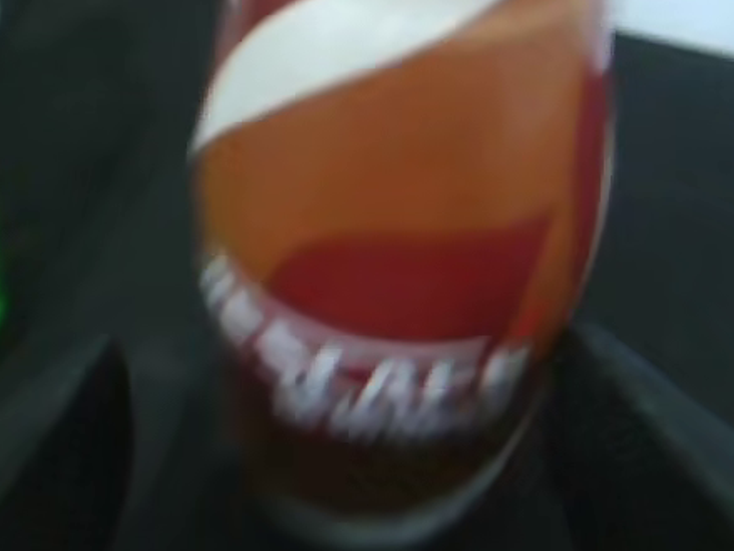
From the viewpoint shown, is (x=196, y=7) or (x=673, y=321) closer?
(x=673, y=321)

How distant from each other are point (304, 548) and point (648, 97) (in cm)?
16.7

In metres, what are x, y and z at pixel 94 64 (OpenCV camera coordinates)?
(-0.086, -0.066, 0.254)

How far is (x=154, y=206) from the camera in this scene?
0.695 ft

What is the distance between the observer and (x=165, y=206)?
0.212 meters

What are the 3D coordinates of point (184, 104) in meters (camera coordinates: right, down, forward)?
(-0.055, -0.051, 0.241)

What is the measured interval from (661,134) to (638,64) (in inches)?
1.34

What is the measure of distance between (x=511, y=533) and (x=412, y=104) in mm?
102

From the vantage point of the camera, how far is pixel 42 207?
0.698 feet

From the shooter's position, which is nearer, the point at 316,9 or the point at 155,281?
the point at 316,9

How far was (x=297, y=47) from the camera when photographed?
82 mm

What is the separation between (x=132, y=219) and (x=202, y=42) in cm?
8.2

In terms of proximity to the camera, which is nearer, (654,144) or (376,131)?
(376,131)

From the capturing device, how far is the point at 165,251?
0.202 meters

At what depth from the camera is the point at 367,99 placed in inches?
3.19

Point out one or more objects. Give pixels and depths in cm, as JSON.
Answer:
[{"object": "bottle", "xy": [401, 187], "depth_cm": 8.5}]

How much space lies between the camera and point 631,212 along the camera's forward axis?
213mm

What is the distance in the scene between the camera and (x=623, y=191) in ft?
0.716
